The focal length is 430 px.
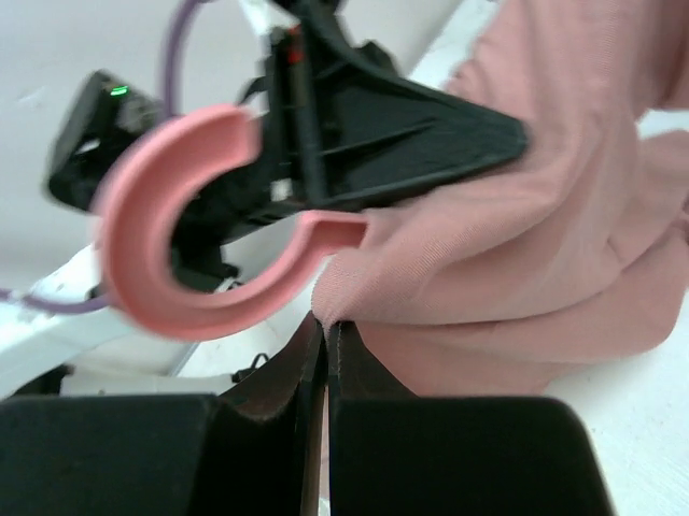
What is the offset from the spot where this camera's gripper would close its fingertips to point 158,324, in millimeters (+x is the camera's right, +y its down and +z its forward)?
(-54, 1, -15)

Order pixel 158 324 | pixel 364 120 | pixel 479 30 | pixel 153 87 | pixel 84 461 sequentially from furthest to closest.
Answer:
pixel 479 30, pixel 153 87, pixel 364 120, pixel 158 324, pixel 84 461

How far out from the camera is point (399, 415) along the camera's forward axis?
33 mm

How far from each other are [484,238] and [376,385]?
7.5cm

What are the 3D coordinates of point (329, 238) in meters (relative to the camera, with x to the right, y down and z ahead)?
(-0.006, -0.008, 0.156)

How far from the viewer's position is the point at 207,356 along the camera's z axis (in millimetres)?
826

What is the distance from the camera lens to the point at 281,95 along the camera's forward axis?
7.48 inches

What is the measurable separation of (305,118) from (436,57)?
2.170 feet

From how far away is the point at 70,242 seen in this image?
65.1cm

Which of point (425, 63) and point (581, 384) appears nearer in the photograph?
point (581, 384)

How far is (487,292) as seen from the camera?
6.46 inches

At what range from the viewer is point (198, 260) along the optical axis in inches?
10.45

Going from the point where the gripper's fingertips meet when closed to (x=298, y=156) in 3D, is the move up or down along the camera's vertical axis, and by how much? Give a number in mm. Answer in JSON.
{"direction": "up", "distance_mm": 64}

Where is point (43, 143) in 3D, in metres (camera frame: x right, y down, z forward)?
(-0.401, -0.156, 0.556)

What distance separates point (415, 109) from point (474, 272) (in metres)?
0.068

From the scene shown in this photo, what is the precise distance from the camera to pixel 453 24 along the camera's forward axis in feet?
2.448

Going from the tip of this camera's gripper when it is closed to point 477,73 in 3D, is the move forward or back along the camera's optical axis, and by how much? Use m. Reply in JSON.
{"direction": "forward", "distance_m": 0.022}

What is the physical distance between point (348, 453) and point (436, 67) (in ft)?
2.630

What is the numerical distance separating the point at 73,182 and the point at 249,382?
17.4cm

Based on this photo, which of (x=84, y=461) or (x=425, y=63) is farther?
(x=425, y=63)

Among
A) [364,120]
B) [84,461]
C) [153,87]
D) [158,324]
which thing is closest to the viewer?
[84,461]

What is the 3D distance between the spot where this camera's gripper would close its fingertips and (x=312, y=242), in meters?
0.027

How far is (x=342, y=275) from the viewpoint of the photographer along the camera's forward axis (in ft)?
0.444

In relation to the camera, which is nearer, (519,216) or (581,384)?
(519,216)

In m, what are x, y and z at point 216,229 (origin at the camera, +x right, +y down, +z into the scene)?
(-0.078, -0.019, 0.256)

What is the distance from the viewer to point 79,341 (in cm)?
30.9

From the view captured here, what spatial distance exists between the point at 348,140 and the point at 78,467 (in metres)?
0.163
